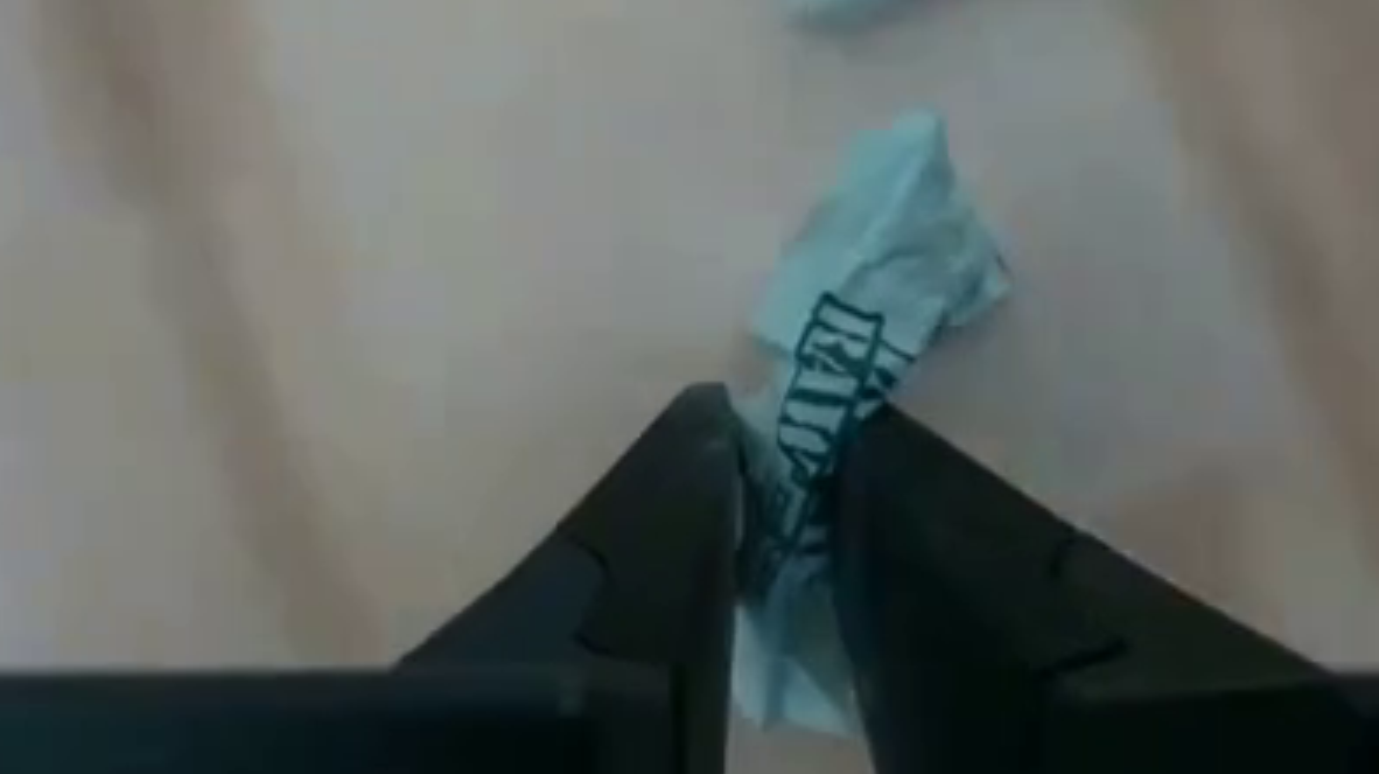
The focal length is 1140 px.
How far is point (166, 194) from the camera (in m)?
0.121
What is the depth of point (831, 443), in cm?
9.8
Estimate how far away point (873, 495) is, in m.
0.086
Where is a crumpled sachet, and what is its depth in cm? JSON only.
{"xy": [799, 432], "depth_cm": 9.9}
